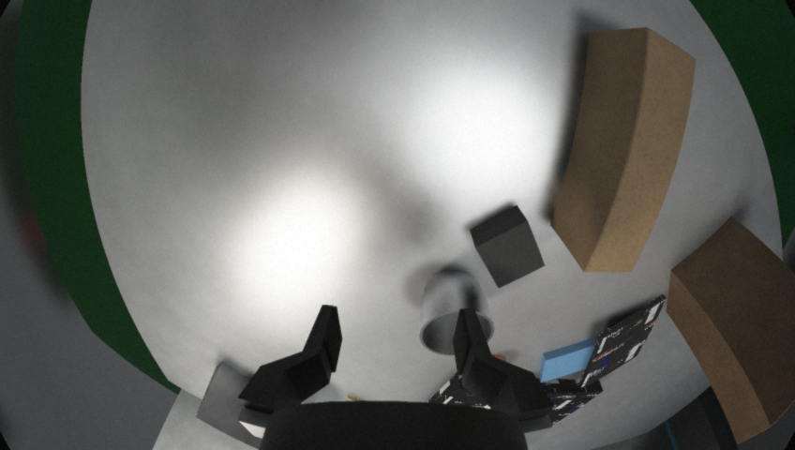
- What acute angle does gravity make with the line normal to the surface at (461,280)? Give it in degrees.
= 83
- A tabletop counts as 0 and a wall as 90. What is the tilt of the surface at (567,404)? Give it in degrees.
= 0
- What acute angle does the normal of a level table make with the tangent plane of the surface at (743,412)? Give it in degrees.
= 0
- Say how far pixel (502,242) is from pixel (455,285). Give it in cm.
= 4.3
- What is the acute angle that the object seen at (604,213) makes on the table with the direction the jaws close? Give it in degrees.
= 88
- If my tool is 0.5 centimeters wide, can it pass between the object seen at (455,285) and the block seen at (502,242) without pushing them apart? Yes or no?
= yes
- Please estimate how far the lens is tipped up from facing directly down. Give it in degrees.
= 30
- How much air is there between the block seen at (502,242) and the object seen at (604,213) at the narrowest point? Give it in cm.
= 1.6
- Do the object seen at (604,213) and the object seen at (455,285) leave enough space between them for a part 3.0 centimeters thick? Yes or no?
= yes
